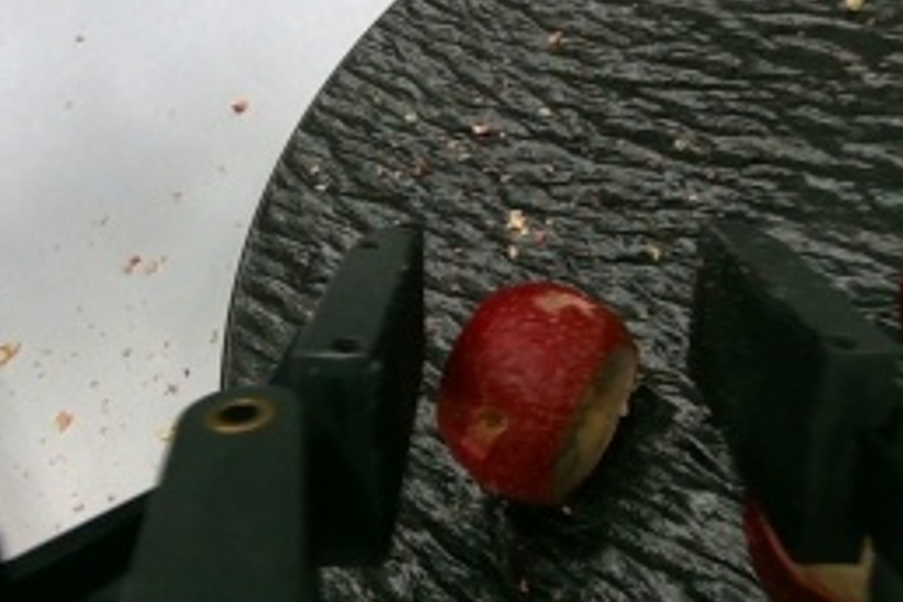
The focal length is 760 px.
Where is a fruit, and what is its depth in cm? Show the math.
Location: (544, 358)
Edge pixels: (484, 488), (583, 291)
Size in pixels = sqrt((583 - 484)^2 + (488 - 291)^2) = 220 px
Real size ≈ 2.7 cm
Distance = focal length * real size / size in pixels = 760 * 2.7 / 220 = 9.3 cm
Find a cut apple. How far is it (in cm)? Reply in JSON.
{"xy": [817, 593], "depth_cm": 7.2}
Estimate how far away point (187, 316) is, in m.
0.188
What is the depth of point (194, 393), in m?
0.173
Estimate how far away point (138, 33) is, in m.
0.278
